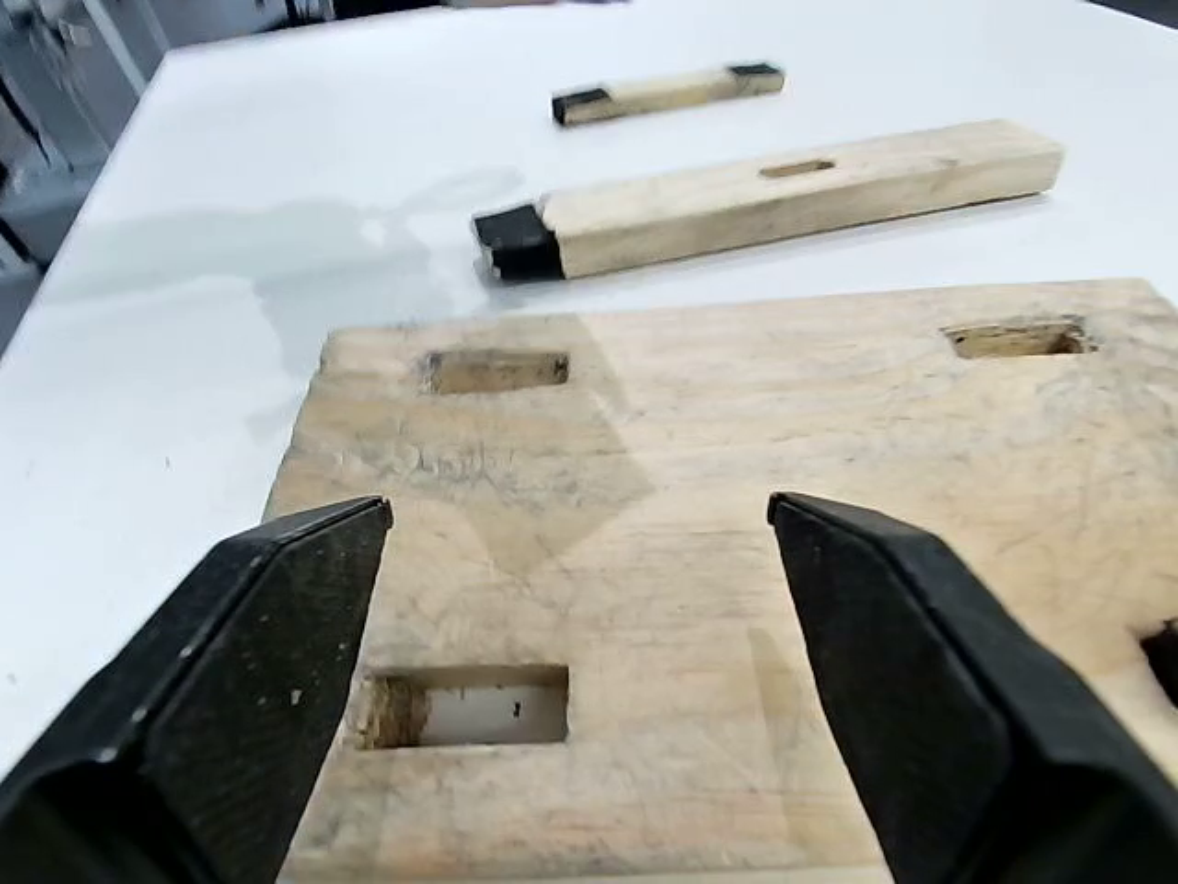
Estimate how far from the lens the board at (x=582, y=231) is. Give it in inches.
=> 8.1 in
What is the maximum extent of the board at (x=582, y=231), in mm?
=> 231 mm
